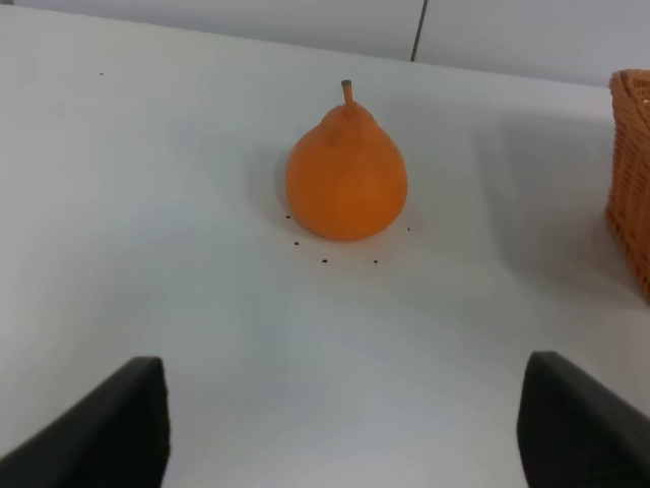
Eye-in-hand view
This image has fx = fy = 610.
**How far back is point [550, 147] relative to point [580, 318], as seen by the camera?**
Depth difference is 6.1 inches.

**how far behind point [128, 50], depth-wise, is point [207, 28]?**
Point [207, 28] sits 3.8 inches further back.

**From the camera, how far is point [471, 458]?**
11.7 inches from the camera.

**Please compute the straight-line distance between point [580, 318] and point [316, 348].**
I'd say 6.5 inches.

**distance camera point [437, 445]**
About 11.8 inches from the camera.

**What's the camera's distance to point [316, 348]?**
The camera is 13.3 inches from point [316, 348].

